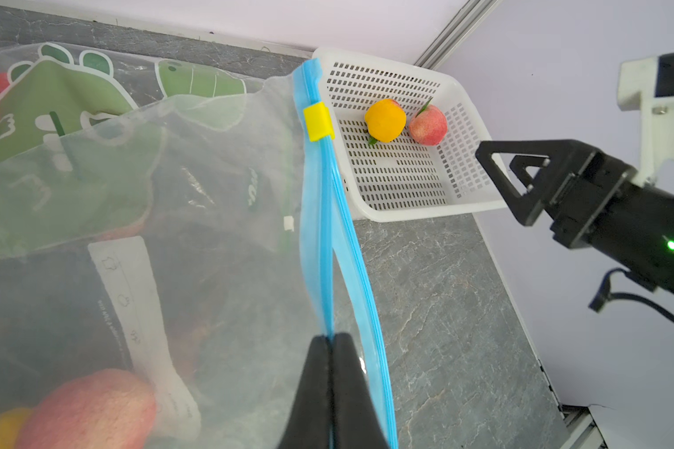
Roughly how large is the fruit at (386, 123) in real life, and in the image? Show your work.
Real size ≈ 7.0 cm
Edges: (382, 100), (390, 141)
Size in the image = √((390 - 382)² + (141 - 100)²) = 42 px
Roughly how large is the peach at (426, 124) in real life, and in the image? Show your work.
Real size ≈ 6.5 cm
Edges: (416, 115), (442, 138)
Size in the image = √((442 - 416)² + (138 - 115)²) = 35 px
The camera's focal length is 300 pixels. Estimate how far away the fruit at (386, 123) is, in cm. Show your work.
Distance from the camera = focal length · real size / size in the image = 300 · 7.0 / 42 = 50.0 cm
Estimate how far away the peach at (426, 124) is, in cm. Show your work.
Distance from the camera = focal length · real size / size in the image = 300 · 6.5 / 35 = 55.7 cm
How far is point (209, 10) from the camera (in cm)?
49.3
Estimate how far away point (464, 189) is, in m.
0.56
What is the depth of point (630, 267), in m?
0.20
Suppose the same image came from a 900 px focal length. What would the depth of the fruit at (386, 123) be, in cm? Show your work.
Distance from the camera = focal length · real size / size in the image = 900 · 7.0 / 42 = 150.0 cm
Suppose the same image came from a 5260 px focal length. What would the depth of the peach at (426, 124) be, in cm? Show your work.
Distance from the camera = focal length · real size / size in the image = 5260 · 6.5 / 35 = 976.9 cm
